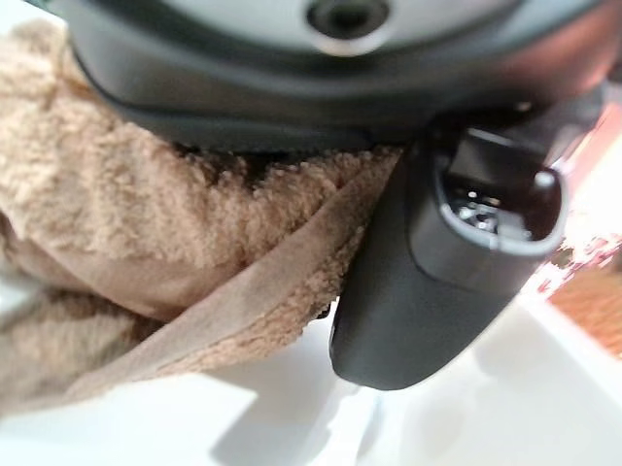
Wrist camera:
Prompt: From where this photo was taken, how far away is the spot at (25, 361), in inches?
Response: Its depth is about 3.4in.

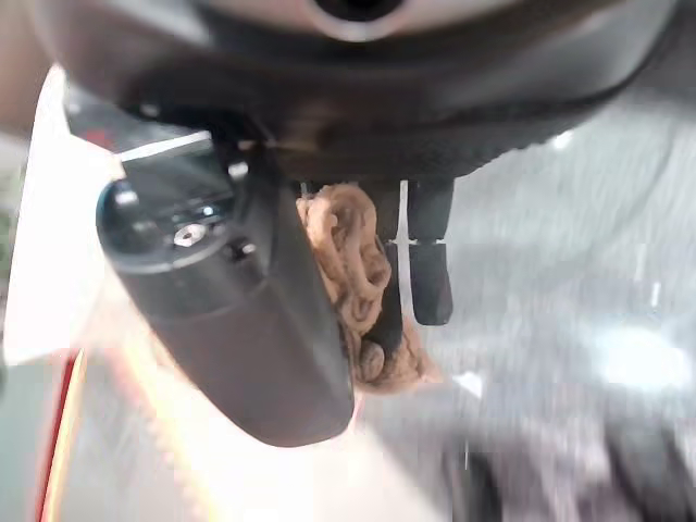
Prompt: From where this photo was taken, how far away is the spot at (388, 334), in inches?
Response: Its depth is about 4.9in.

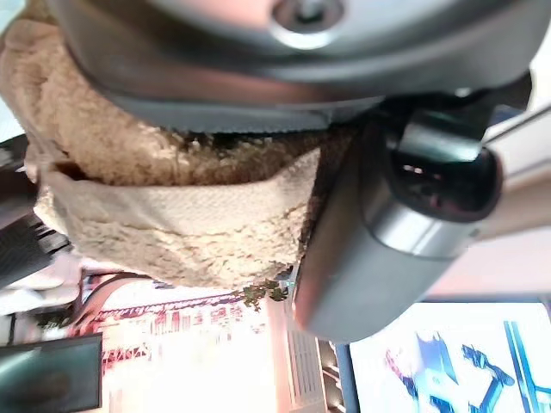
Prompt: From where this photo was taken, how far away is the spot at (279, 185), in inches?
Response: Its depth is about 2.9in.

